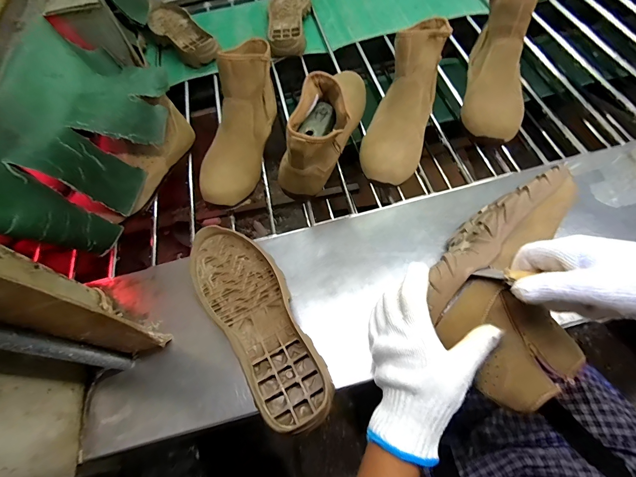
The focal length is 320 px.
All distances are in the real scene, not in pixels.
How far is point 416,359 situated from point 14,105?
1.865 feet

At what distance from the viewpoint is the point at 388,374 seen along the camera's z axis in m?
0.323

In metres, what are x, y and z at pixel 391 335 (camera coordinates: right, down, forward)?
(0.075, 0.100, 0.330)

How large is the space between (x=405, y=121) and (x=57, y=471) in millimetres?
645

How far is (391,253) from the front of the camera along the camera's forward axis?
0.474m

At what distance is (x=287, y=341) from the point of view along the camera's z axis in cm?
40.4

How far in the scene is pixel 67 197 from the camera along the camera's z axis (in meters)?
0.455

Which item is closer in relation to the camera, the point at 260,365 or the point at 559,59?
the point at 260,365

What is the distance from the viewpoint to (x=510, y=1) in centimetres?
50.8

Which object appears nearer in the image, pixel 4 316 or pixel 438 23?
pixel 4 316

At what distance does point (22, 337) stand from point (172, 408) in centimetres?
19.0

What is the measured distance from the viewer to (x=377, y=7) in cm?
82.4

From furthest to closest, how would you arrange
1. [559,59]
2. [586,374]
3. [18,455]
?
[559,59], [586,374], [18,455]

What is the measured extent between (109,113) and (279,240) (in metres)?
0.315

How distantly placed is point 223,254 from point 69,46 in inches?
16.49

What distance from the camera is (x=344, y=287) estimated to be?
45.4cm

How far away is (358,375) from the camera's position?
1.304ft

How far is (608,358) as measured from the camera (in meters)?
1.005

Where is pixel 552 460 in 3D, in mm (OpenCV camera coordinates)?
(311, 295, 424)

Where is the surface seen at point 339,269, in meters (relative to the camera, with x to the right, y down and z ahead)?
(0.031, 0.046, 0.469)

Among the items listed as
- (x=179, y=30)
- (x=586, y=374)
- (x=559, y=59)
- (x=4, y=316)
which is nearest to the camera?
(x=4, y=316)

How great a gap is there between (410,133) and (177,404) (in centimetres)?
53.1

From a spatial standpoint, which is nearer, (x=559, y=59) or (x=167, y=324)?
(x=167, y=324)
